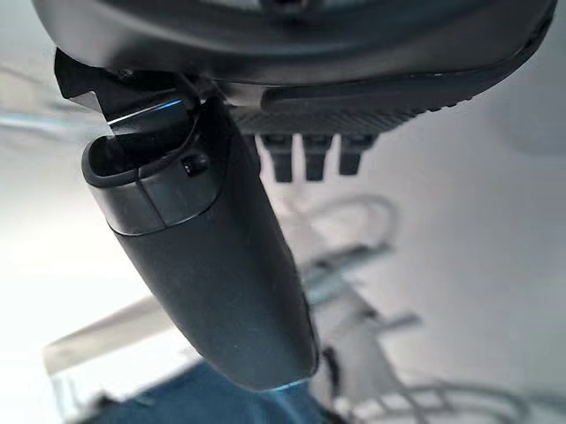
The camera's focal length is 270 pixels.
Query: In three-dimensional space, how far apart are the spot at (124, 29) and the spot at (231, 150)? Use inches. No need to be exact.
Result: Around 1 inch.
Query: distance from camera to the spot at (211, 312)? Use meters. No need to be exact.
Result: About 0.07 meters.
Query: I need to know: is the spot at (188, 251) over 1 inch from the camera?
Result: yes
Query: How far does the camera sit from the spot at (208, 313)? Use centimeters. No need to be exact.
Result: About 7 centimeters from the camera.
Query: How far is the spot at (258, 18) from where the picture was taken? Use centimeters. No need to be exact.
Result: The depth is 5 centimeters.
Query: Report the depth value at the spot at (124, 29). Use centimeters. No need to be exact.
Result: It's about 4 centimeters away.
